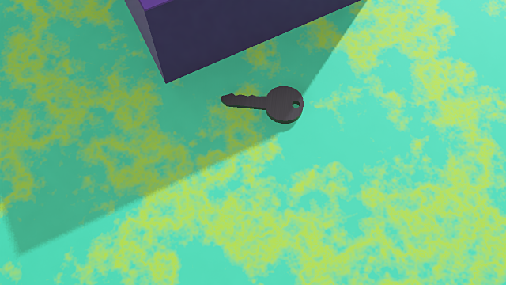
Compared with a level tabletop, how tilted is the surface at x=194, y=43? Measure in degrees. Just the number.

90

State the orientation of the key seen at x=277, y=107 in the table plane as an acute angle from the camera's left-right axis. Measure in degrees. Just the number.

15

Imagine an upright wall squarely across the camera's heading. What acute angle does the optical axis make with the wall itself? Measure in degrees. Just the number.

22

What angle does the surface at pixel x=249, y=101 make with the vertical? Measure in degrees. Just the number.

89

